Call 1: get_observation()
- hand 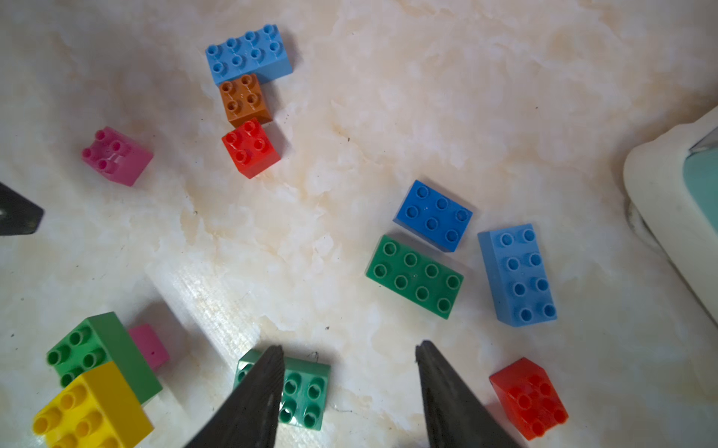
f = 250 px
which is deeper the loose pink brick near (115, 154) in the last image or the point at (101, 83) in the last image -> the point at (101, 83) in the last image
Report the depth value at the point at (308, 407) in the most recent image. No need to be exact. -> 17 cm
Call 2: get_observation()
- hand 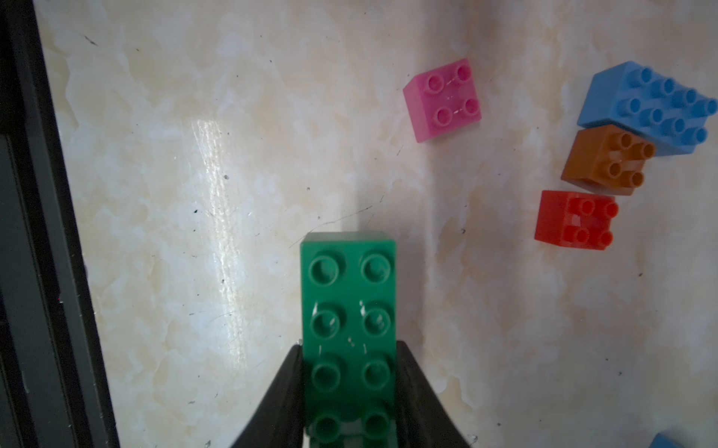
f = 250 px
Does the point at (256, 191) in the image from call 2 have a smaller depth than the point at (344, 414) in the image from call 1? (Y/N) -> Y
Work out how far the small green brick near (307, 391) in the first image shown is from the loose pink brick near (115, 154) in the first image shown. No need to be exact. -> 22 cm
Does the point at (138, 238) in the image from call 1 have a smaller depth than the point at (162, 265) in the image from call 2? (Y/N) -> N
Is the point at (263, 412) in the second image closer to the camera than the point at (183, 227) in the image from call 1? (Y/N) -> Y
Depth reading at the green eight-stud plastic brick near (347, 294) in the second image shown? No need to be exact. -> 8 cm
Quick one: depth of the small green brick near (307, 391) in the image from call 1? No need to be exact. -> 17 cm
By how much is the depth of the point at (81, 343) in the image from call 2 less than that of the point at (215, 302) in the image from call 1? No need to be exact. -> 6 cm
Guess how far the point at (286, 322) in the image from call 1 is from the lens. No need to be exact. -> 20 cm
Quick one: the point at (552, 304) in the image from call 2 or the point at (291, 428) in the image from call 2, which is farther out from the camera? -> the point at (552, 304) in the image from call 2
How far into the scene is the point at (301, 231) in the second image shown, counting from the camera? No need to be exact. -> 15 cm
